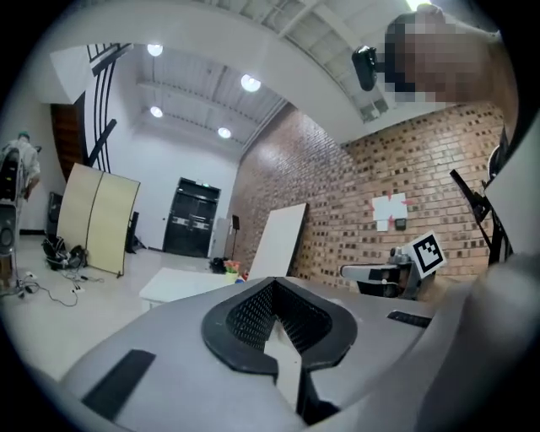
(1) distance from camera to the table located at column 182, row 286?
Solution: 74.2cm
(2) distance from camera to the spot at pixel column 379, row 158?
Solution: 100.8cm
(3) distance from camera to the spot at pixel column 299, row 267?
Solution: 158.5cm
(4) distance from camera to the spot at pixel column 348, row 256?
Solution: 110.8cm
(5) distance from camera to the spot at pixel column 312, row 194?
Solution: 171.0cm
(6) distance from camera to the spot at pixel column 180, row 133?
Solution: 475.1cm
